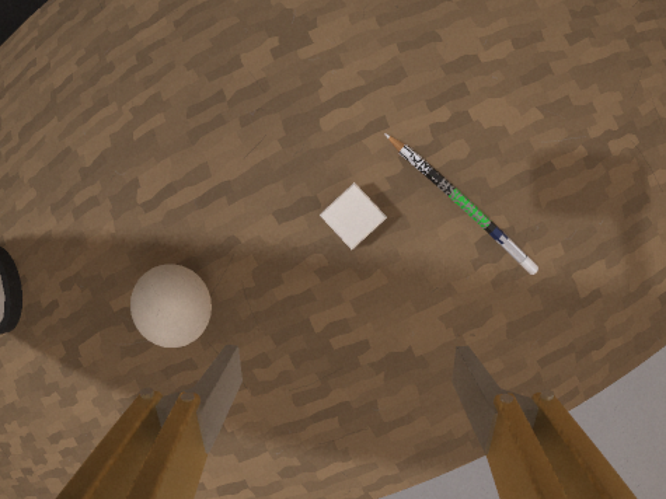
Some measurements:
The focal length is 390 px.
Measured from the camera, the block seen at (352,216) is 235 mm away.
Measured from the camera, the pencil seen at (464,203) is 249 mm away.
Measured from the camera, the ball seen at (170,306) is 223 mm away.
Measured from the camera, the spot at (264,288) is 272 mm away.
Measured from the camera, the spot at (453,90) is 253 mm away.
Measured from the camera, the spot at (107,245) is 282 mm away.
